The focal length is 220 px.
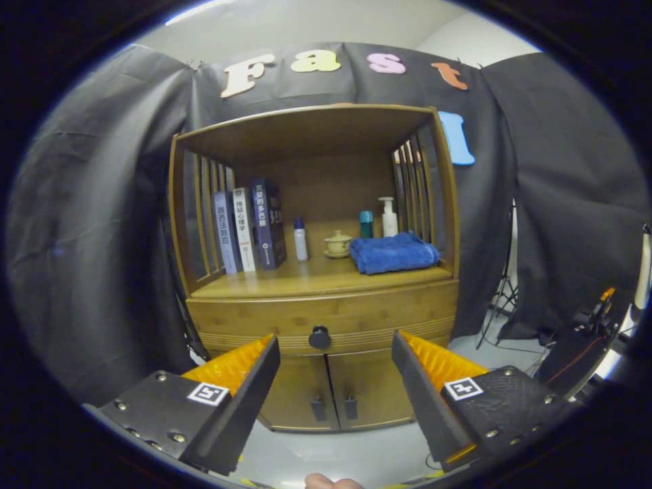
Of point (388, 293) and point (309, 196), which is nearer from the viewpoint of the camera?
point (388, 293)

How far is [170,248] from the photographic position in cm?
72.5

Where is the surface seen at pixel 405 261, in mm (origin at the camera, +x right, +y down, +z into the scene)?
(162, 39, 430)

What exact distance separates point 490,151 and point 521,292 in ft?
2.691

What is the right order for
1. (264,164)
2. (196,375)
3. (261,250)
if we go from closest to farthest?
(196,375), (261,250), (264,164)

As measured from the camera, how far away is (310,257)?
699 millimetres

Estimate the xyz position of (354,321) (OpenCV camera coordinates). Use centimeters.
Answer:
(5.0, 15.6, 37.0)

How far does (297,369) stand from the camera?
390 millimetres

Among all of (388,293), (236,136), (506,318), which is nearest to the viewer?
(388,293)

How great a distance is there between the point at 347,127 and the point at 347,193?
0.959ft

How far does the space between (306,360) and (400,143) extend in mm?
679

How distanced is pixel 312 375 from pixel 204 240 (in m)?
0.426

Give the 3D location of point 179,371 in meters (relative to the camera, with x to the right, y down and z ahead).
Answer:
(-0.592, 0.562, 0.591)

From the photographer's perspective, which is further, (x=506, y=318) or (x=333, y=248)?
(x=506, y=318)

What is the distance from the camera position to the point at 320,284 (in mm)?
413

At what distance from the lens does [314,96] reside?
751 mm

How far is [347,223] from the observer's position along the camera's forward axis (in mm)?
727

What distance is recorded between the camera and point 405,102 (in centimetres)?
74.2

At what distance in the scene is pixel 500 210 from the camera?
803 mm

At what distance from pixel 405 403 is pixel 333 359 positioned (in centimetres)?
29.0

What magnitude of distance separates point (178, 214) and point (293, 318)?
12.83 inches

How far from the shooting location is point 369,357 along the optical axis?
1.247 ft

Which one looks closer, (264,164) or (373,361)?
(373,361)
